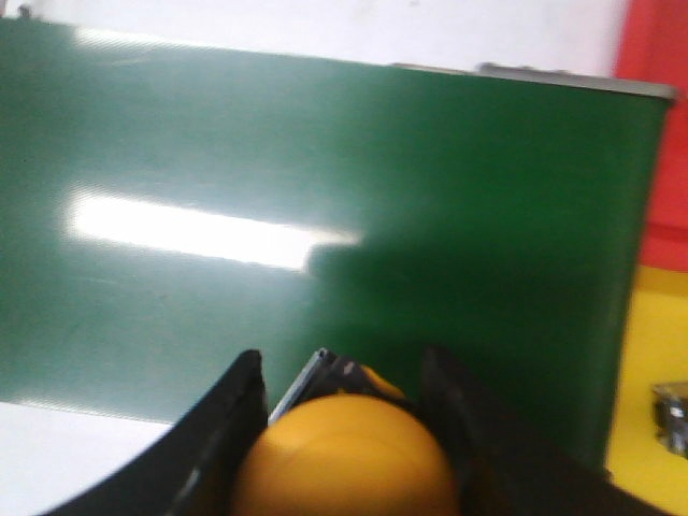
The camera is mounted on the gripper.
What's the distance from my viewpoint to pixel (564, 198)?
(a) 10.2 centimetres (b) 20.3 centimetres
(b) 20.3 centimetres
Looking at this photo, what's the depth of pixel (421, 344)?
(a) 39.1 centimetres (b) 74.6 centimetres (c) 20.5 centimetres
(c) 20.5 centimetres
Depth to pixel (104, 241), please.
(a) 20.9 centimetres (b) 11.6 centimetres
(a) 20.9 centimetres
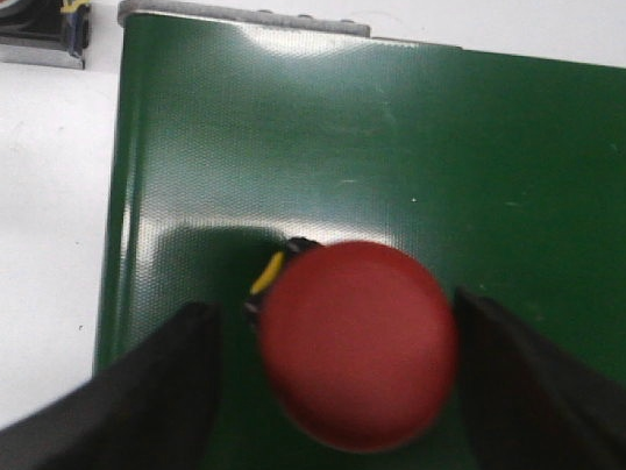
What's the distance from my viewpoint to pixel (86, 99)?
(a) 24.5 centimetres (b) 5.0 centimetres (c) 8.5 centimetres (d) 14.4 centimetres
(a) 24.5 centimetres
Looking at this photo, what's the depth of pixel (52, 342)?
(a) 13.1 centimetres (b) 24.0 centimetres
(b) 24.0 centimetres
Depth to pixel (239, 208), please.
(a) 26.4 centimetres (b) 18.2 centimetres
(b) 18.2 centimetres
